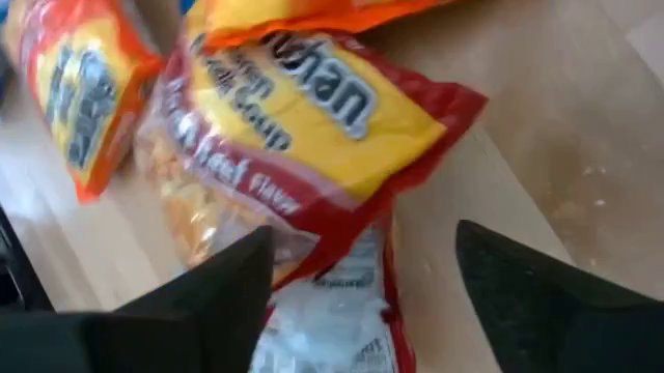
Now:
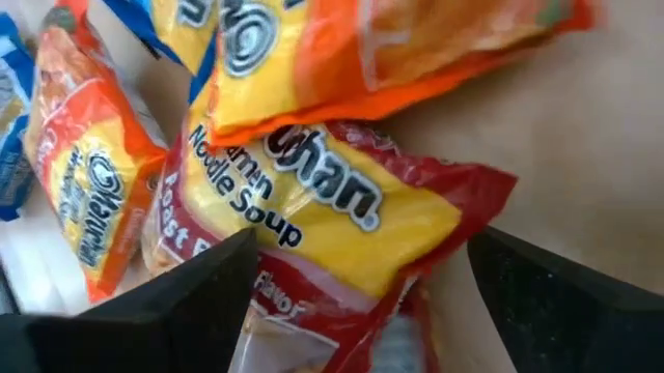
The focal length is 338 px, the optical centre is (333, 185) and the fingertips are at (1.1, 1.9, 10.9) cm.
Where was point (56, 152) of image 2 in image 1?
[43, 49]
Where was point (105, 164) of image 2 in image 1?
[98, 64]
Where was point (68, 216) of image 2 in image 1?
[57, 116]
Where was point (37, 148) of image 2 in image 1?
[20, 44]
